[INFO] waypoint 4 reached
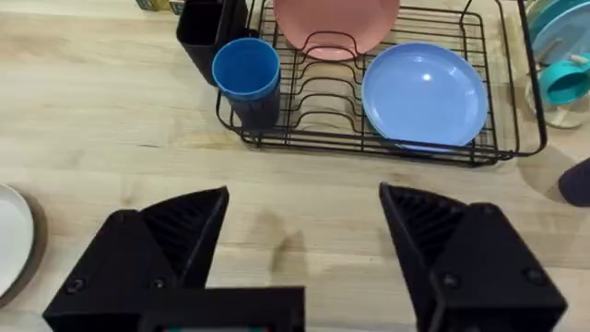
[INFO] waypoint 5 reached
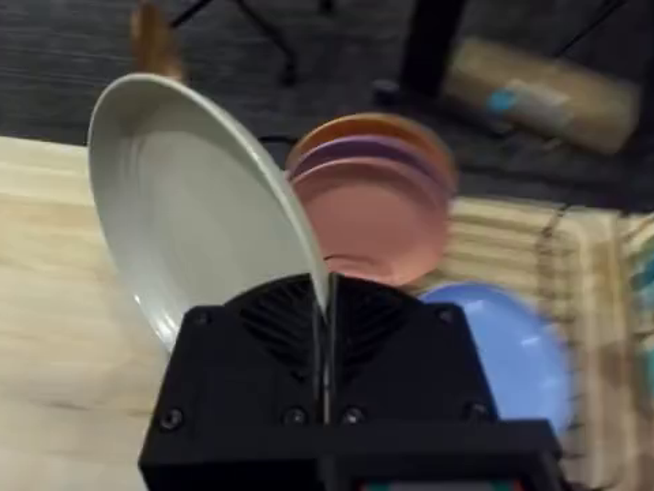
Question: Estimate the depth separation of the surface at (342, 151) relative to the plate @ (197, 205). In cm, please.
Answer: 22.4 cm

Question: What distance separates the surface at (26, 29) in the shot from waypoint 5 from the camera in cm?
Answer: 210.9 cm

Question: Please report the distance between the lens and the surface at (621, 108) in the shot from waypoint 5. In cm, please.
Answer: 185.6 cm

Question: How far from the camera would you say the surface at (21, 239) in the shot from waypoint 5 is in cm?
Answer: 58.1 cm

